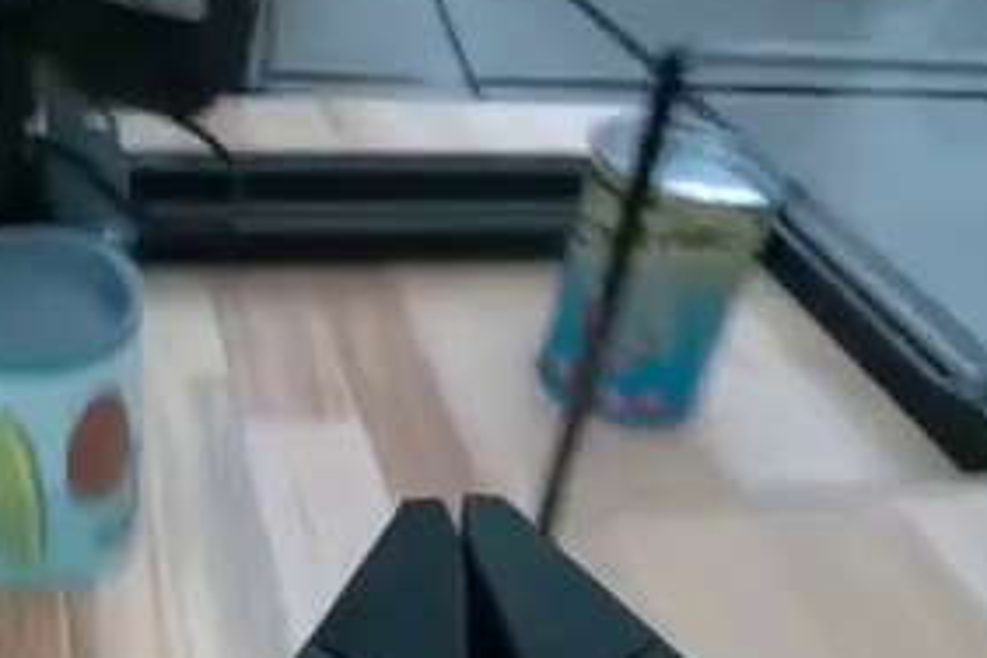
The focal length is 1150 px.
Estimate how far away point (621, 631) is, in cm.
7.7
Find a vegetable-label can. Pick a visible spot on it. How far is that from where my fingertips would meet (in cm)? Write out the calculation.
Where the fingertips would meet: pixel (441, 562), depth ≈ 10.9 cm
Vegetable-label can: pixel (33, 407), depth ≈ 30.4 cm
Forward = object depth - fingertip depth = 30.4 - 10.9 = 19.5 cm
Right of the fingertips ≈ -8.9 cm
Down from the fingertips ≈ -0.8 cm
Straight-line distance = √(forward² + right² + down²) = √(19.5² + (-8.9)² + (-0.8)²) = 21.4 cm
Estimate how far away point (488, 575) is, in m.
0.087
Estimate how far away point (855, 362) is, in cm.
49.8
